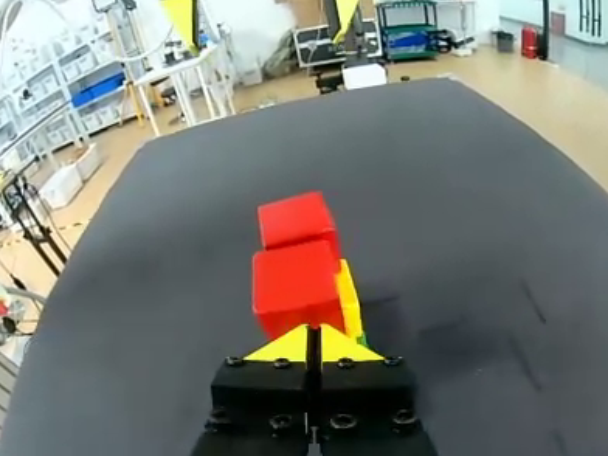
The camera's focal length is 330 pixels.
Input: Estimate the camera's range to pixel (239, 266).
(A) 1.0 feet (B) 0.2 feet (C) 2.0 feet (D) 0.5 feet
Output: A
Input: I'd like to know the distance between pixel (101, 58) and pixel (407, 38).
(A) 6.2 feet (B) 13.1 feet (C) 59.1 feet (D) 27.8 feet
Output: B
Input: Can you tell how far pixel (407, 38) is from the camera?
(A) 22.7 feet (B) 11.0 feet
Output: B
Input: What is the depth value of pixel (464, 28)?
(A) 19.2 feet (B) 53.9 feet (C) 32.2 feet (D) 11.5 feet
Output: D
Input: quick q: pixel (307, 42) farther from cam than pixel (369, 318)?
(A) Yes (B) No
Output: A
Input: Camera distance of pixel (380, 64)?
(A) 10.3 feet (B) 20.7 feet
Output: A
